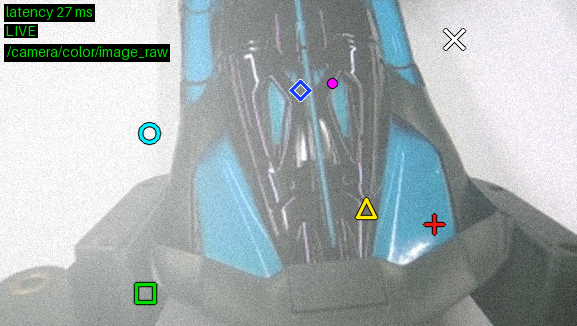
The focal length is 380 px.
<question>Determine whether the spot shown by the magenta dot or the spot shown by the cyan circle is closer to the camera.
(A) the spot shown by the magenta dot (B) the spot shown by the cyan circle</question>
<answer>(A)</answer>
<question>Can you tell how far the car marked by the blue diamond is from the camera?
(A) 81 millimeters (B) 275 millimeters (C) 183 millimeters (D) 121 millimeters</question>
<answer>(A)</answer>
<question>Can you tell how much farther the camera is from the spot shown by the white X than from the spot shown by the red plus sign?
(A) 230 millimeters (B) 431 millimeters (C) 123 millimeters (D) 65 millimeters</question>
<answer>(D)</answer>
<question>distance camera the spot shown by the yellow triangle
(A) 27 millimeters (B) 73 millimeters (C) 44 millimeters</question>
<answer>(B)</answer>
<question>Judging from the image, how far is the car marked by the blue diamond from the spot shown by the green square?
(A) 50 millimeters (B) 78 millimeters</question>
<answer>(A)</answer>
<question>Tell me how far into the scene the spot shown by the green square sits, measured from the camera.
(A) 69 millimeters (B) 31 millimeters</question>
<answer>(A)</answer>
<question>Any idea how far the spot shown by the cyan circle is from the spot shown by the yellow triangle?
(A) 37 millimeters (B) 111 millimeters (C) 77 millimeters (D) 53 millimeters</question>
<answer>(C)</answer>
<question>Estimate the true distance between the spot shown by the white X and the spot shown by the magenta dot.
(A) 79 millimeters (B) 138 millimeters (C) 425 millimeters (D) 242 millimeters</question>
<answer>(A)</answer>
